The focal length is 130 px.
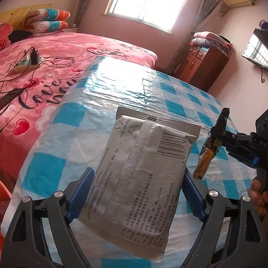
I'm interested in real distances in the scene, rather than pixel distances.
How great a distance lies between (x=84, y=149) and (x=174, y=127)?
11.7 cm

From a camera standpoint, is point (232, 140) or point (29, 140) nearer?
point (232, 140)

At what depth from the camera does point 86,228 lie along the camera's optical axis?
0.098 metres

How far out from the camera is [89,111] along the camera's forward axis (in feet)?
0.682

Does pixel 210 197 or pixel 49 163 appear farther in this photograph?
pixel 49 163

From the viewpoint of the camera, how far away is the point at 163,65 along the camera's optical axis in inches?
90.41

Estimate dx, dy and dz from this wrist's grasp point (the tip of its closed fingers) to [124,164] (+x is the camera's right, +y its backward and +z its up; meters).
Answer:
(-0.010, 0.026, 0.010)

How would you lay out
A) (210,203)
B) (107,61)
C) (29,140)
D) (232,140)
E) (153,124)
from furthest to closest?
(107,61) → (29,140) → (232,140) → (153,124) → (210,203)

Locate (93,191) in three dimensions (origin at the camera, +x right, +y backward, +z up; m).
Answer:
(-0.034, -0.095, -0.048)

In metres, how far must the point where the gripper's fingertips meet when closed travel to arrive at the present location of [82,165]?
0.068

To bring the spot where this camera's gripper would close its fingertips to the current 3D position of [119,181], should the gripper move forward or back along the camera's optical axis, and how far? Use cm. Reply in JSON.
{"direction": "back", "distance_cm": 3.3}

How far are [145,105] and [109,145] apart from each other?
0.180 m

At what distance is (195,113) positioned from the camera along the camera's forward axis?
336mm

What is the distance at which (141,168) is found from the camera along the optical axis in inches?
3.94

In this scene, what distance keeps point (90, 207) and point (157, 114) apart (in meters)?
0.223

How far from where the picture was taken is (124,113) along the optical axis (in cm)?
13.9

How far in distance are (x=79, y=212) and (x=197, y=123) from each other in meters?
0.321

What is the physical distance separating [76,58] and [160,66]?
2198mm

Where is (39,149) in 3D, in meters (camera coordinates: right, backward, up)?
(-0.133, -0.139, -0.021)

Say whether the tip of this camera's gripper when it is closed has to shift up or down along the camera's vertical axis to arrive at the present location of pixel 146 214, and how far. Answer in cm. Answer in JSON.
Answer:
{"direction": "down", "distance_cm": 2.5}

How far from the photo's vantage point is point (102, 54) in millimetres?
690

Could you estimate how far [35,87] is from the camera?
339mm

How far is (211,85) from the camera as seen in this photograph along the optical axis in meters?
1.368

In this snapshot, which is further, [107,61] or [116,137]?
[107,61]

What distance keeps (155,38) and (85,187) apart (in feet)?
8.786

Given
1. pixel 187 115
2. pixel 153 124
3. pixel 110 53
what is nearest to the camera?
pixel 153 124

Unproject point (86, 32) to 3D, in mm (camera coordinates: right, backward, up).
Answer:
(-1021, -1897, 2165)
